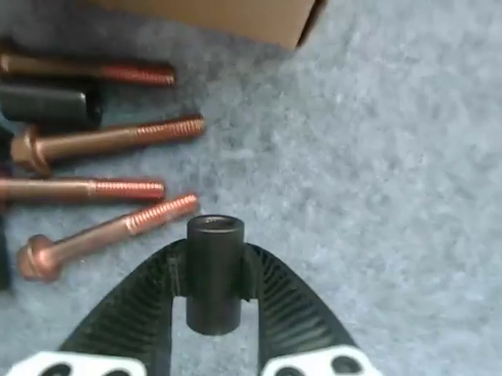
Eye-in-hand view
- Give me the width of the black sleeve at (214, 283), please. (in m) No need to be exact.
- 0.02 m
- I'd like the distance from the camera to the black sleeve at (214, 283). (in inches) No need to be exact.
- 4 in
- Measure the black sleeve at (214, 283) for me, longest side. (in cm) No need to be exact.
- 4 cm
